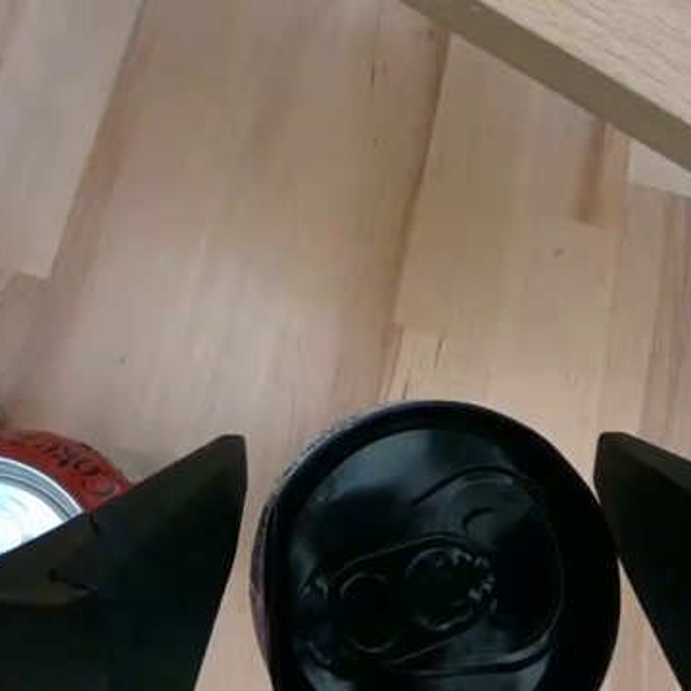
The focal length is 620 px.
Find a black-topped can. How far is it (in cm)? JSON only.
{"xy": [436, 559], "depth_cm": 9.5}
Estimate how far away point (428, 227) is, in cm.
27.1
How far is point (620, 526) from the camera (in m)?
0.098
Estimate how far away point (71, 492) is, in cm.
12.2
